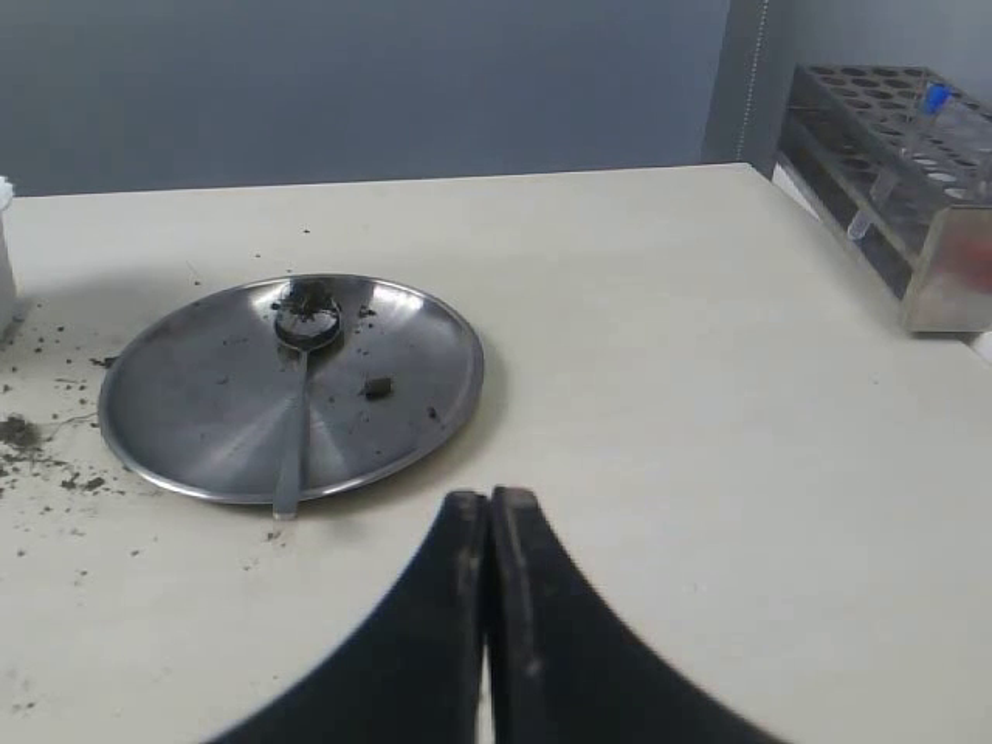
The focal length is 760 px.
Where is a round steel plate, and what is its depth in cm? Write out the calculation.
Pixel: (203, 389)
Endpoints: (120, 458), (463, 319)
Size in pixels = sqrt((463 - 120)^2 + (458 - 319)^2) = 370 px
Physical size ≈ 19.8 cm
Distance = focal length * physical size / size in pixels = 760 * 19.8 / 370 = 40.7 cm
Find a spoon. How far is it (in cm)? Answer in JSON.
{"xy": [296, 406], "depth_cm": 41.5}
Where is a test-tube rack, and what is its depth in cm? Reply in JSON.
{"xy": [907, 177], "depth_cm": 47.9}
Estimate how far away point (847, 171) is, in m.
0.557
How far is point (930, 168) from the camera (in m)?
0.473
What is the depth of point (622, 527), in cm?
35.7
